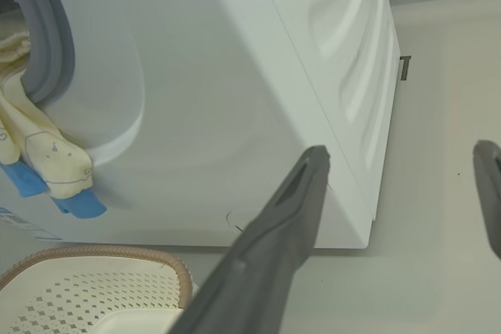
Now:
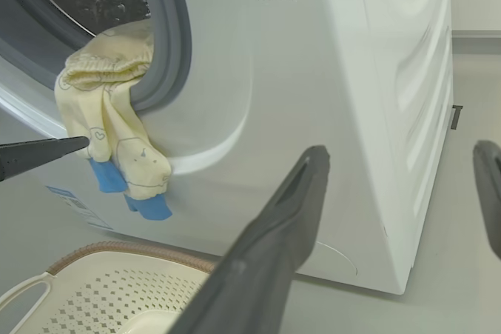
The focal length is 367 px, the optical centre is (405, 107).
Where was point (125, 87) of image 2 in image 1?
[16, 79]
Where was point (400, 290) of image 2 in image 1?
[363, 244]
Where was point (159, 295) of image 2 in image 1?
[120, 295]
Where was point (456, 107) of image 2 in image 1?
[404, 57]
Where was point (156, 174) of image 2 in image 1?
[75, 168]
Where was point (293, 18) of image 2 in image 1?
out of view
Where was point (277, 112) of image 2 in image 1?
[175, 74]
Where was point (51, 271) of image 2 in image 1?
out of view
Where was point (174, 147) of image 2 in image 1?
[87, 136]
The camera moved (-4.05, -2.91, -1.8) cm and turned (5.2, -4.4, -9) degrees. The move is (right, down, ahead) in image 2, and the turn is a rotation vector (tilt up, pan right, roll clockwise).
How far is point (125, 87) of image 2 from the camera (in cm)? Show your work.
Same point in image 1: (16, 79)
Lens distortion: too large to triangulate
Estimated depth ≈ 36.5 cm
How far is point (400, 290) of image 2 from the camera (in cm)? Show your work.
Same point in image 1: (363, 244)
Lens distortion: small
Without the rotation = (363, 244) rotated by (-5.2, 4.4, 9) degrees = (366, 276)
Disparity in x = 366 − 400 = -34 px
Pixels from centre = 366 − 405 = -39 px
Depth = (focal length × move right − pixels from centre × move ahead) / disparity = (367 × (-4.05) − (-39) × (-1.8)) / (-34) = (-1486.35 − 70.2) / (-34) = -1556.55 / (-34) = 45.8 cm
